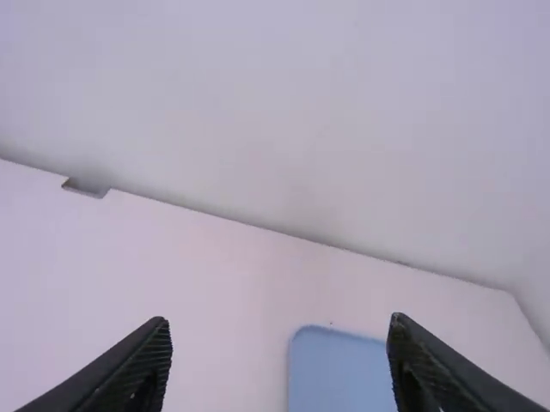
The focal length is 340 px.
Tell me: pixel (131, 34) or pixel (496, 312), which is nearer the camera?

That would be pixel (131, 34).

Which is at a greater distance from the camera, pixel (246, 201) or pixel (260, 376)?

Pixel (246, 201), by depth.

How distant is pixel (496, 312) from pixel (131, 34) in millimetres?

Estimated: 735 mm.

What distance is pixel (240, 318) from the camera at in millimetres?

Approximately 440 mm.

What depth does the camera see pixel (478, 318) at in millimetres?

I'd estimate 577 mm.

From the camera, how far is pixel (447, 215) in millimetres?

Close to 569 mm.

